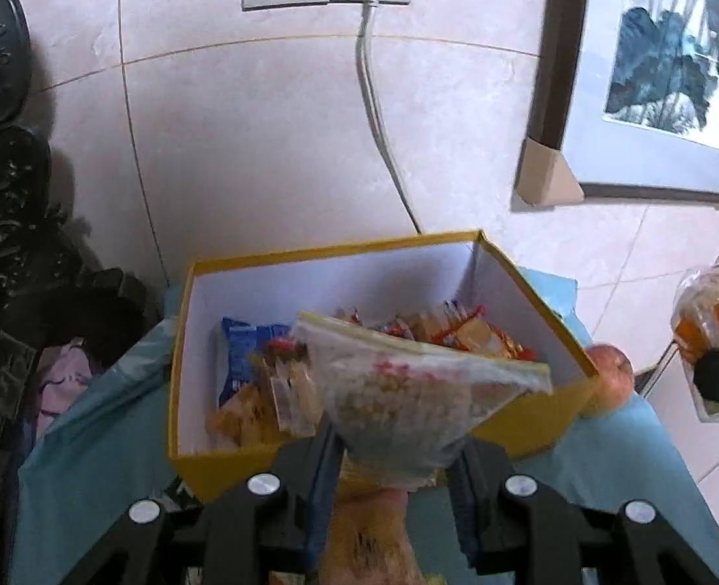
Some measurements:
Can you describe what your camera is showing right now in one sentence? Two black gripper fingers hold a clear zip-top bag in front of an open yellow-edged box of packaged snacks, which sits on a blue-green cloth against a tiled wall.
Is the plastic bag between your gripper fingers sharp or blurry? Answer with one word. Blurry
Estimate depth: the spot at pixel (654, 401). Report lengths in millimeters. Leave out the unit. 1053
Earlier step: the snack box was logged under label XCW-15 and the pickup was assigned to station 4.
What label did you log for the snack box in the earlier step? The snack box was logged under label XCW-15.
Can you measure the spot at pixel (80, 218) to the box near (522, 416), in millimeters? Leave out the unit. 507
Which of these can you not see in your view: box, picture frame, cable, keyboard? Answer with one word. Keyboard
The spot at pixel (400, 326) is how far from the camera, in millimeters? Leave out the unit. 404
